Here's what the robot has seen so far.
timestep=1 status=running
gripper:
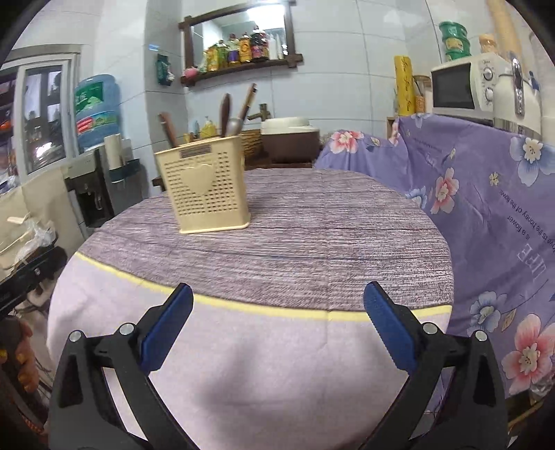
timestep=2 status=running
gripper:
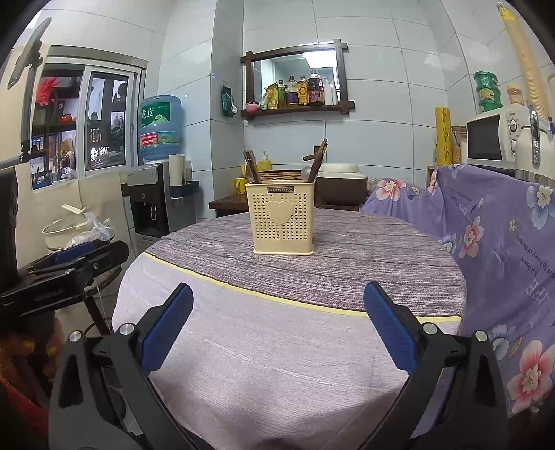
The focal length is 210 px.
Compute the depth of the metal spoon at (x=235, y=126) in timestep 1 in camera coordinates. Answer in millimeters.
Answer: 321
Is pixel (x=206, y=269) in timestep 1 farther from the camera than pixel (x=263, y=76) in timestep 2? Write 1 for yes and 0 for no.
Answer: 0
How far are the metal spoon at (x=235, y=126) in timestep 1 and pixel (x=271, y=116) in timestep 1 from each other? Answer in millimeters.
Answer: 980
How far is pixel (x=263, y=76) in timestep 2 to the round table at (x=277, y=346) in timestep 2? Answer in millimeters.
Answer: 1643
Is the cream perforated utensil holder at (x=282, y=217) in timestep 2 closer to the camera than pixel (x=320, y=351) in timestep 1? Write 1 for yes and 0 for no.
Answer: 0
